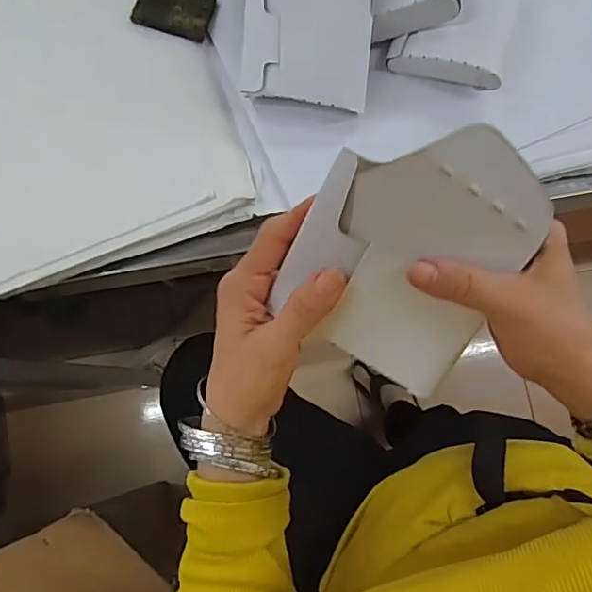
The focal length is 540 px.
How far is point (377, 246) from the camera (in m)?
0.274
